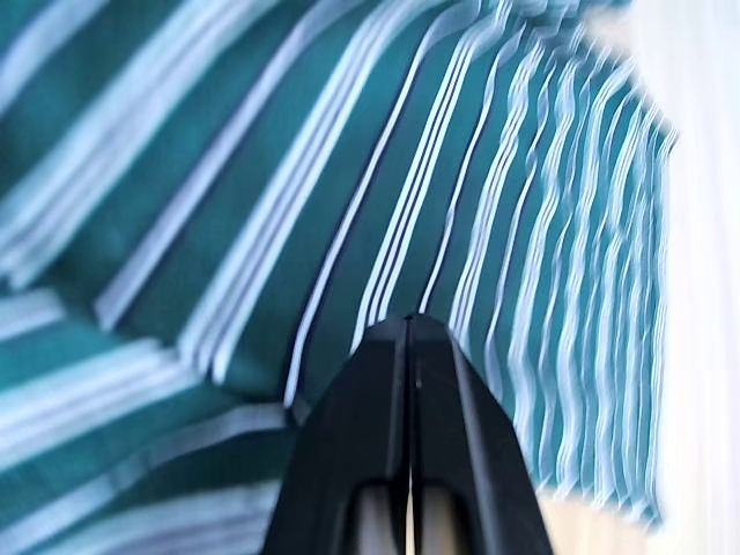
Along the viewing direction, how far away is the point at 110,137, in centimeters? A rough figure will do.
12 cm

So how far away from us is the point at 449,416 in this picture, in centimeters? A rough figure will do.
6 cm

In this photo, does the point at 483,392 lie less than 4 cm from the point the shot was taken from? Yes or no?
no

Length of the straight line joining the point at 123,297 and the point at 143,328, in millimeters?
13 mm

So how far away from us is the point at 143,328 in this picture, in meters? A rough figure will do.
0.12 m

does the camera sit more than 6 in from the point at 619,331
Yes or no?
yes

